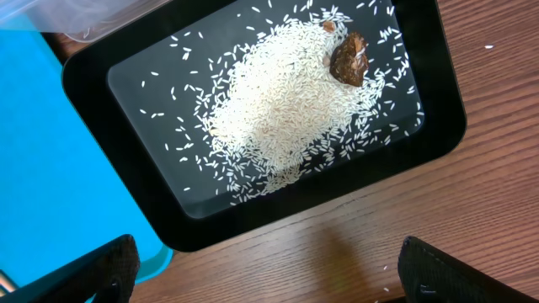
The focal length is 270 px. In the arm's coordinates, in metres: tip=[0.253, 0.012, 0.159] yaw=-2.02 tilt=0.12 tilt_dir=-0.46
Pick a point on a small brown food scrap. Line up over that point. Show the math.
Small brown food scrap: at (349, 66)
Where the gripper would land: (268, 135)
Offset right in the image: about 0.060 m
Offset up in the image: about 0.060 m
Image right, in the arm's axes = (cos(yaw), sin(yaw)) = (cos(-2.02), sin(-2.02)) = (-0.434, -0.901)
Image up, in the arm's axes = (-sin(yaw), cos(yaw)) = (0.901, -0.434)
Move = offset right * image right + offset up * image up = 0.060 * (-0.434, -0.901) + 0.060 * (0.901, -0.434) = (0.028, -0.080) m
Goal = tip + move = (0.253, 0.012) + (0.028, -0.080) = (0.281, -0.068) m
Distance to move = sqrt(0.028^2 + (-0.080)^2) = 0.085 m
Lined up to begin with (within 0.02 m)? 0.085 >= 0.02, so no
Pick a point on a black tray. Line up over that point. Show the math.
Black tray: at (186, 232)
Where the gripper would land: (268, 135)
Offset right in the image: about -0.079 m
Offset up in the image: about -0.095 m
Image right, in the arm's axes = (cos(yaw), sin(yaw)) = (cos(-2.02), sin(-2.02)) = (-0.434, -0.901)
Image up, in the arm's axes = (-sin(yaw), cos(yaw)) = (0.901, -0.434)
Move = offset right * image right + offset up * image up = -0.079 * (-0.434, -0.901) + (-0.095) * (0.901, -0.434) = (-0.051, 0.112) m
Goal = tip + move = (0.253, 0.012) + (-0.051, 0.112) = (0.202, 0.124) m
Distance to move = sqrt((-0.051)^2 + 0.112^2) = 0.123 m
Lined up to begin with (within 0.02 m)? 0.123 >= 0.02, so no
